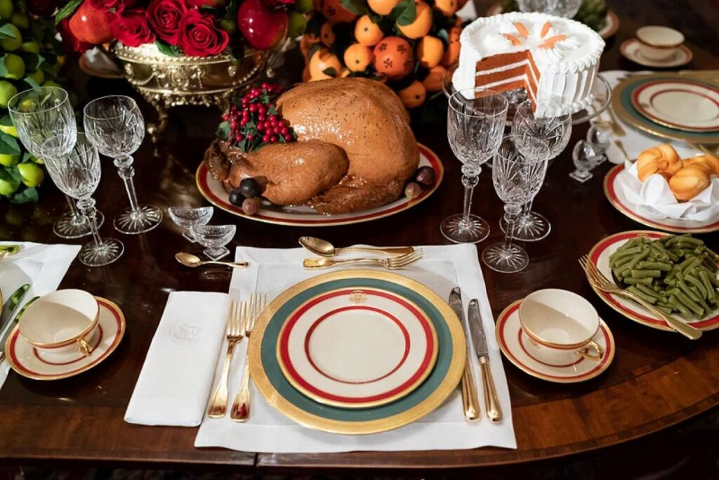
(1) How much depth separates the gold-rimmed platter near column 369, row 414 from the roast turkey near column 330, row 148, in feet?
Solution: 1.1 ft
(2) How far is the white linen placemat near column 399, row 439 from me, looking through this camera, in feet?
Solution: 4.4 ft
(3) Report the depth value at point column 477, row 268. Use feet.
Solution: 5.2 ft
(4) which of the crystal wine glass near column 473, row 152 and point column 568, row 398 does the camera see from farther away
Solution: the crystal wine glass near column 473, row 152
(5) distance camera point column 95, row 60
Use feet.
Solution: 7.0 ft
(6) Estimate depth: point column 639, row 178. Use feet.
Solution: 5.5 ft
